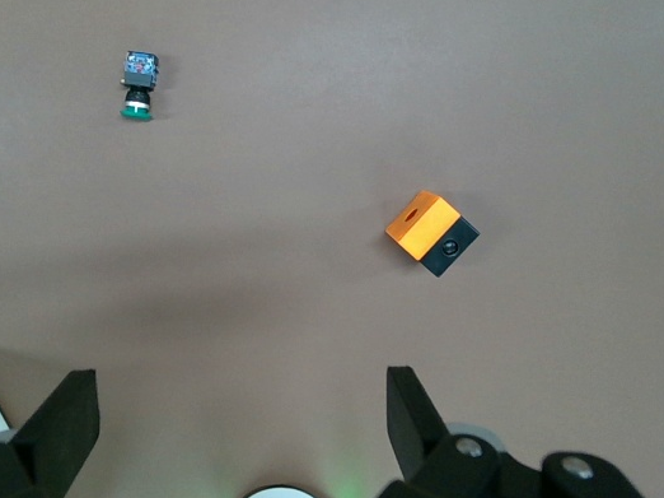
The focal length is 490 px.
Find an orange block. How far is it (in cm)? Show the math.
Position in the image: (429, 214)
Opposite edges: (401, 246), (444, 199)
Apparent size = sqrt((444 - 401)**2 + (246 - 199)**2) = 64 px
Physical size ~ 7.2 cm
Depth = focal length * physical size / apparent size = 490 * 7.2 / 64 = 55.1 cm
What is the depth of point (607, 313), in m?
0.652
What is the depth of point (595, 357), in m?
0.661
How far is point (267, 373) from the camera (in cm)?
67.0
